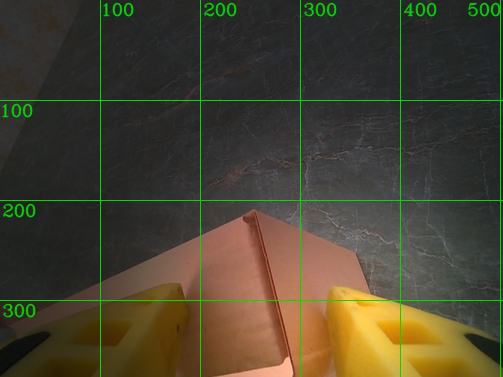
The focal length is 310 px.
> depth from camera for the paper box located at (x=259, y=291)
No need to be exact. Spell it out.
Eight centimetres
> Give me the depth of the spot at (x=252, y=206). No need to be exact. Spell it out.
Twenty-two centimetres
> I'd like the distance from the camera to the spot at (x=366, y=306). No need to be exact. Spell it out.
Eight centimetres
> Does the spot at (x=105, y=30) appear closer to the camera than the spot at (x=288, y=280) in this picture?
No
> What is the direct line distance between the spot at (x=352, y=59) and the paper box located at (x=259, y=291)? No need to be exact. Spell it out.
Eighteen centimetres
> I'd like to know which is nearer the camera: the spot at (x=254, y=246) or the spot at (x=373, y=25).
The spot at (x=254, y=246)
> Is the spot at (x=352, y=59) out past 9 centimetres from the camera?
Yes
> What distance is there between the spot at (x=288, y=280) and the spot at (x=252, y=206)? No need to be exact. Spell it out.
Thirteen centimetres
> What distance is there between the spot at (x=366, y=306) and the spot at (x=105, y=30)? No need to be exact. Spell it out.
Fifty-five centimetres
